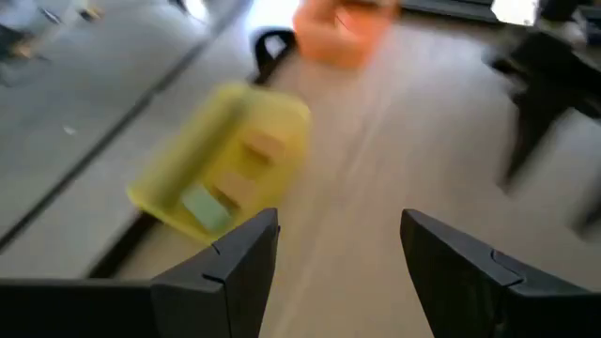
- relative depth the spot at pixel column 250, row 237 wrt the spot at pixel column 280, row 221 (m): -0.26
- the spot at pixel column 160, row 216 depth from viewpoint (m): 0.29
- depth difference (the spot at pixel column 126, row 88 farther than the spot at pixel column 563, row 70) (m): 1.67
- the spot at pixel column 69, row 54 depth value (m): 2.13
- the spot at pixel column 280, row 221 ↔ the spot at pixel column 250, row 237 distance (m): 0.26
